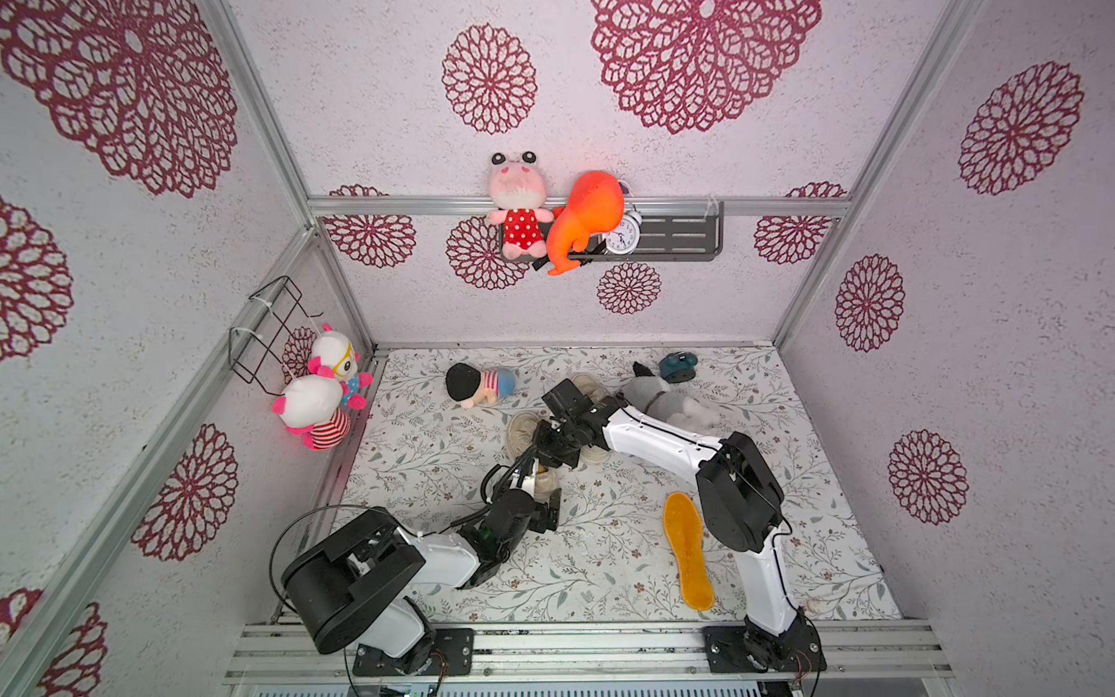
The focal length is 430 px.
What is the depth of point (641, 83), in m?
0.79
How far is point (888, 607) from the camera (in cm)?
80.5
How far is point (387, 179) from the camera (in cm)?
91.6
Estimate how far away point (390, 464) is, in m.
1.00
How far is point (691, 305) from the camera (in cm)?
119.2
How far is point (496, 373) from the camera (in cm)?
107.6
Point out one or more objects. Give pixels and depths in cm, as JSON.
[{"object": "black-haired small doll", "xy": [469, 386], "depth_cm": 105.5}, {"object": "white pink striped plush", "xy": [310, 408], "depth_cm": 86.5}, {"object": "aluminium base rail", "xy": [785, 650], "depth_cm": 65.0}, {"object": "white alarm clock", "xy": [621, 241], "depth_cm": 91.9}, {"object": "orange plush fish", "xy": [595, 204], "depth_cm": 84.4}, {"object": "black wire basket", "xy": [258, 348], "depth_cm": 77.1}]
